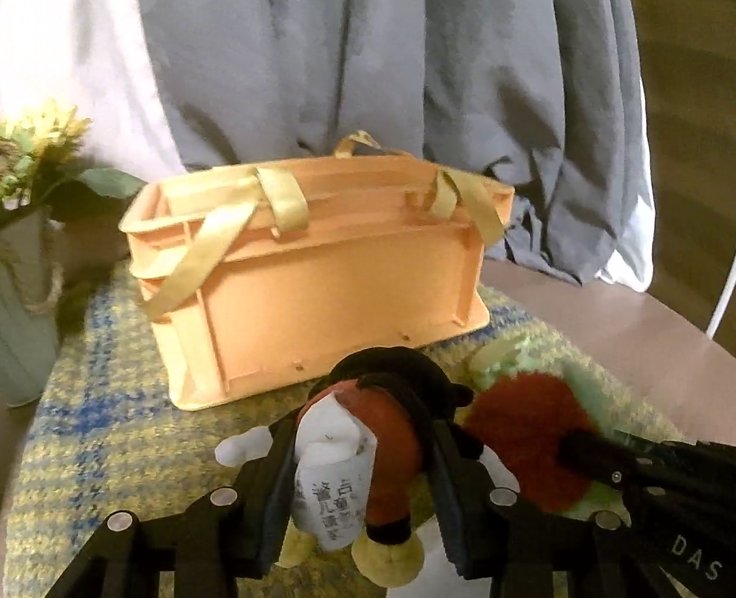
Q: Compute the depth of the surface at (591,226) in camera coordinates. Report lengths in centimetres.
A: 45.8
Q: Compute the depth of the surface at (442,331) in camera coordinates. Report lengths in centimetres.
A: 31.5
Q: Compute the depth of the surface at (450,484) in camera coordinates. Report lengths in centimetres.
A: 7.6
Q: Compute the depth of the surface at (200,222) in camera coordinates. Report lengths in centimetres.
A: 17.5
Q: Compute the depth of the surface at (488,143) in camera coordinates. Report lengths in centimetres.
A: 49.2
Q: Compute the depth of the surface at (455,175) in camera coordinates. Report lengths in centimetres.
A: 23.2
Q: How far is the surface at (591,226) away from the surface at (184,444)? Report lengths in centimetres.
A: 56.0
